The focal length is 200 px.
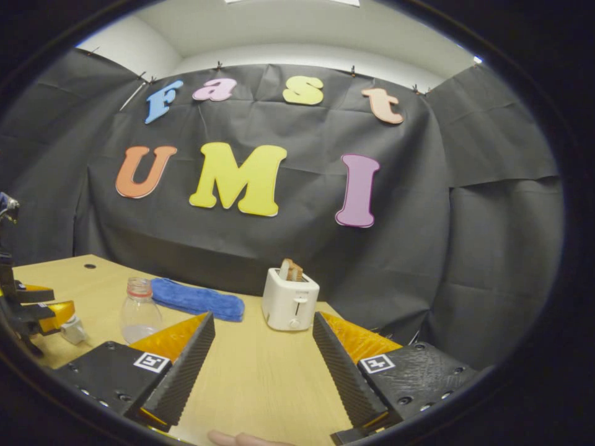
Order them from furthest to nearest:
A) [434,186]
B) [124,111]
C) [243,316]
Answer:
[124,111] > [434,186] > [243,316]

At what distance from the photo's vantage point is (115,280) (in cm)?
47.5

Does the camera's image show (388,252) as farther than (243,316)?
Yes

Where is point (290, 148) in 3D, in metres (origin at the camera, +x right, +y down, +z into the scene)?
(-0.020, -0.337, 0.754)

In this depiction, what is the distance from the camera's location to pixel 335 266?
0.72 meters

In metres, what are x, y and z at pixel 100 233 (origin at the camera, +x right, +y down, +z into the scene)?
(-1.057, 0.055, 0.677)

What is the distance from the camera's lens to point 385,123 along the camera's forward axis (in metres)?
0.74

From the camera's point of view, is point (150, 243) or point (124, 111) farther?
point (124, 111)

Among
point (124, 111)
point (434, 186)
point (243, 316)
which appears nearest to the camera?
point (243, 316)

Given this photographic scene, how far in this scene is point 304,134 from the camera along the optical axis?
77.1 cm

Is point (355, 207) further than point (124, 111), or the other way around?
point (124, 111)

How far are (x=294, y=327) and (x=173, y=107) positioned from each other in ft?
4.34

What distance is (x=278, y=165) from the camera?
742 millimetres

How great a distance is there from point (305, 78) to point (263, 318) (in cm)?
128.8

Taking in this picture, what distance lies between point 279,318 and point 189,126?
1.02 metres

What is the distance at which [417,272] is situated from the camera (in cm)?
64.0

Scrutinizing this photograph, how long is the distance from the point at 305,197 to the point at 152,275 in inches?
29.45

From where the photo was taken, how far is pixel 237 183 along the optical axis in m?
0.73

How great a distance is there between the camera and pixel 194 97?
805mm

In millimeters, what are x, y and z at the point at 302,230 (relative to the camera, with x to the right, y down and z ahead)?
(19, 29, 712)

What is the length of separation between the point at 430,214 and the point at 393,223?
0.577 ft

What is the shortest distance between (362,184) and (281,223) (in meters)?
0.34

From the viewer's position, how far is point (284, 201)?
72.6 cm
